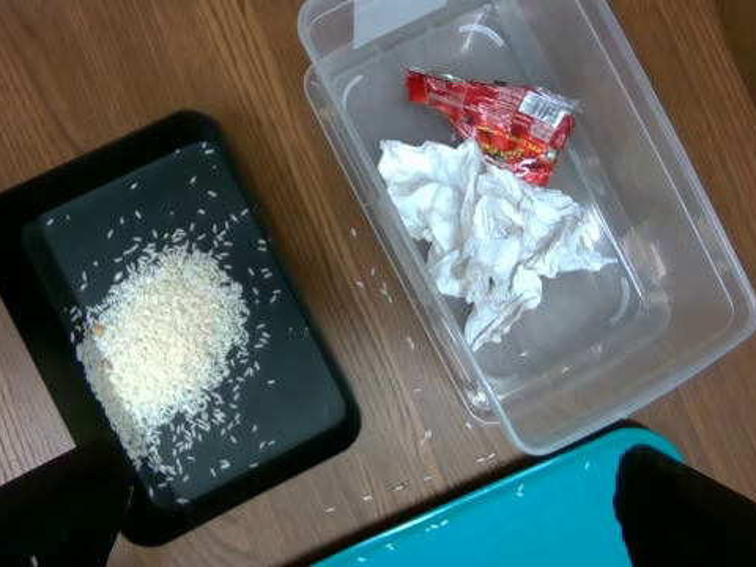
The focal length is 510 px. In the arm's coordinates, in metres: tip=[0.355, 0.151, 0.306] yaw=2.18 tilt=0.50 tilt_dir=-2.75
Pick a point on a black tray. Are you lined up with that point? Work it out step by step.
Black tray: at (43, 222)
Going straight down, the gripper lands at: (327, 341)
Gap right in the image: about -0.218 m
Gap up in the image: about 0.090 m
Image right, in the arm's axes = (cos(yaw), sin(yaw)) = (cos(2.18), sin(2.18)) = (-0.572, 0.820)
Image up, in the arm's axes = (-sin(yaw), cos(yaw)) = (-0.820, -0.572)
Move = gap right * image right + gap up * image up = -0.218 * (-0.572, 0.820) + 0.090 * (-0.820, -0.572) = (0.051, -0.230) m
Goal = tip + move = (0.355, 0.151) + (0.051, -0.230) = (0.406, -0.079) m
Distance to move = sqrt(0.051^2 + (-0.230)^2) = 0.236 m
Lined up (within 0.02 m)? 0.236 >= 0.02, so no
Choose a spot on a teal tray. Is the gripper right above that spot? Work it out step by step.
Teal tray: at (536, 520)
Going straight down, the gripper lands at: (327, 341)
Gap right in the image: about 0.171 m
Gap up in the image: about -0.146 m
Image right, in the arm's axes = (cos(yaw), sin(yaw)) = (cos(2.18), sin(2.18)) = (-0.572, 0.820)
Image up, in the arm's axes = (-sin(yaw), cos(yaw)) = (-0.820, -0.572)
Move = gap right * image right + gap up * image up = 0.171 * (-0.572, 0.820) + (-0.146) * (-0.820, -0.572) = (0.022, 0.224) m
Goal = tip + move = (0.355, 0.151) + (0.022, 0.224) = (0.377, 0.375) m
Distance to move = sqrt(0.022^2 + 0.224^2) = 0.225 m
Lined up (within 0.02 m)? 0.225 >= 0.02, so no
